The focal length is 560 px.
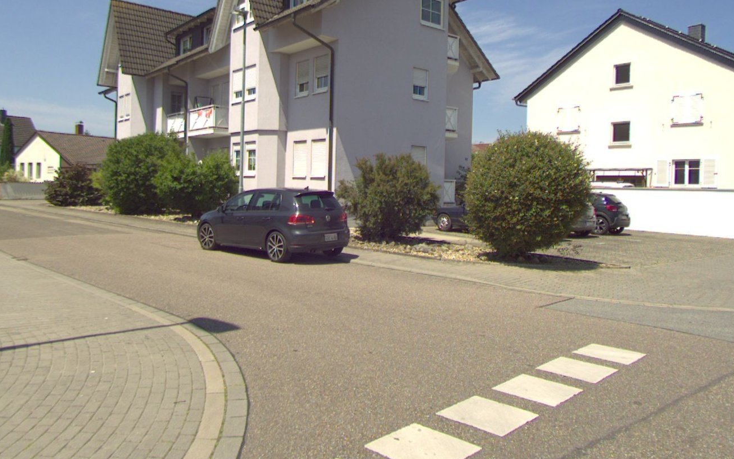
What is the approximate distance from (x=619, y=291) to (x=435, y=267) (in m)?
3.15

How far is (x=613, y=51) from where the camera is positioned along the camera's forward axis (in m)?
29.1

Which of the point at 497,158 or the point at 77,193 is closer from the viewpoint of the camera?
the point at 497,158

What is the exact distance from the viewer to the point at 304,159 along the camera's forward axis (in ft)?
66.3

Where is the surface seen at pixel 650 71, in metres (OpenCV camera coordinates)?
(13.60, -7.37, 27.94)

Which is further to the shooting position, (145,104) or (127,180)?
(145,104)

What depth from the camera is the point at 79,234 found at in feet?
49.2

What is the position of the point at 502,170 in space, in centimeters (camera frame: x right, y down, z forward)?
(257, -110, 1102)

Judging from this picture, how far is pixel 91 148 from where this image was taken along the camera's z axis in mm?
44712

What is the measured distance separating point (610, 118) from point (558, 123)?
2.82 meters

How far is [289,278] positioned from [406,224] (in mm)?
5827

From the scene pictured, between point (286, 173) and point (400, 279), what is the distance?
40.0 ft

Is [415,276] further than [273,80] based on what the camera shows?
No

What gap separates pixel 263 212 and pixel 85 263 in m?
3.58

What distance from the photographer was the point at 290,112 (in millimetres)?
20694

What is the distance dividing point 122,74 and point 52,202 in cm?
744

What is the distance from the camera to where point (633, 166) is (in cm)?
2845

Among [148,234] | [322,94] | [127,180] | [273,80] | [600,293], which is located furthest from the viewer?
[127,180]

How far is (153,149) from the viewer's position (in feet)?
73.8

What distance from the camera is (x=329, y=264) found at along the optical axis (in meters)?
11.2

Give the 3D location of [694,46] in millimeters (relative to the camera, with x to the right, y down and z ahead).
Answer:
(14867, -8081, 26575)

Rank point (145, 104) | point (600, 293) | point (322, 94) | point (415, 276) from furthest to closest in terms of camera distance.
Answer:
point (145, 104)
point (322, 94)
point (415, 276)
point (600, 293)

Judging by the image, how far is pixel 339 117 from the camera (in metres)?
18.7
